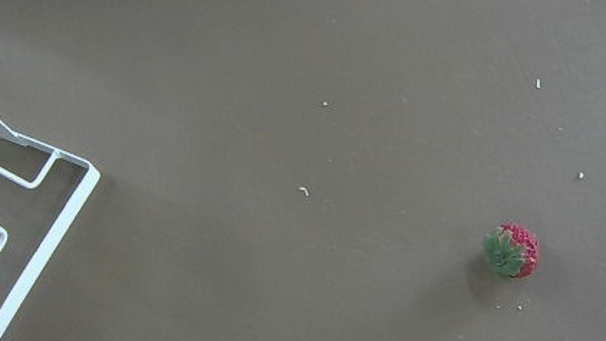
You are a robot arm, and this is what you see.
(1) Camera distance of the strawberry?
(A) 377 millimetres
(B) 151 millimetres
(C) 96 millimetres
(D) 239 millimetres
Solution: (A) 377 millimetres
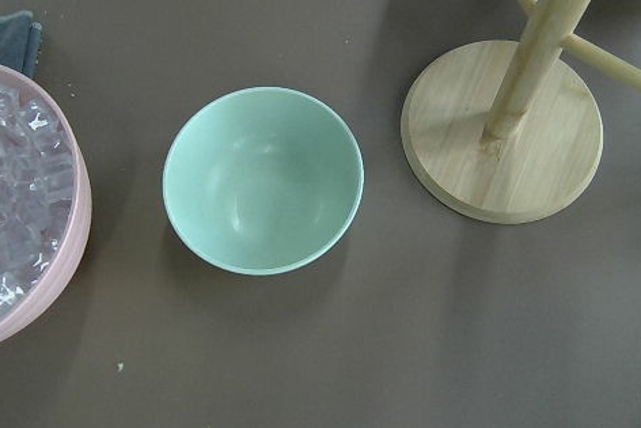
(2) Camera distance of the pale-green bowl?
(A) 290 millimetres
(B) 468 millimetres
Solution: (B) 468 millimetres
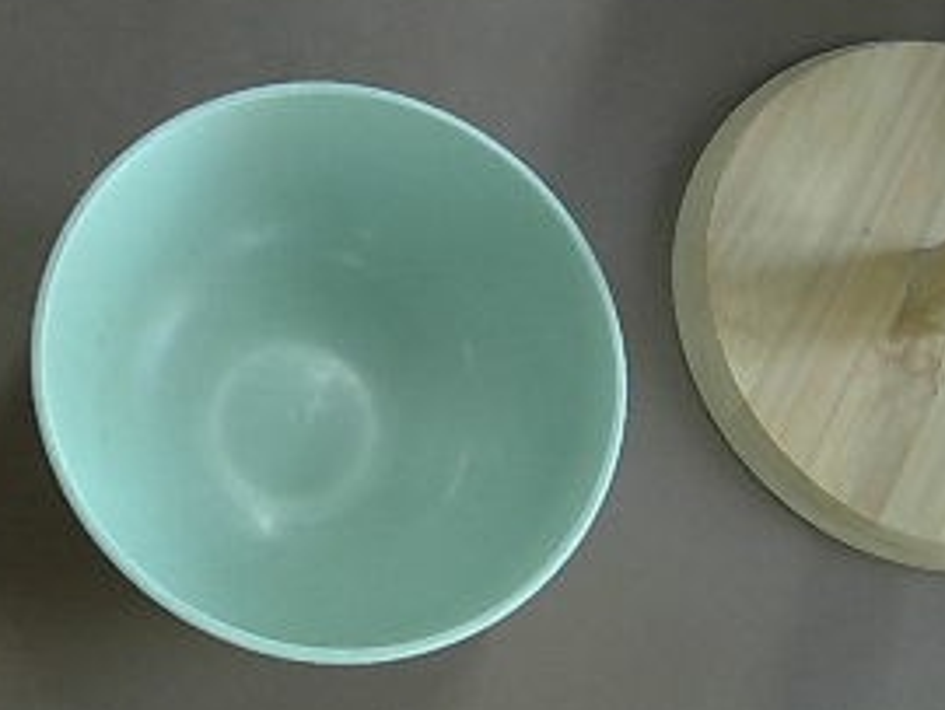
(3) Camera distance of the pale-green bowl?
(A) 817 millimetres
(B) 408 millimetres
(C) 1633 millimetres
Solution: (B) 408 millimetres
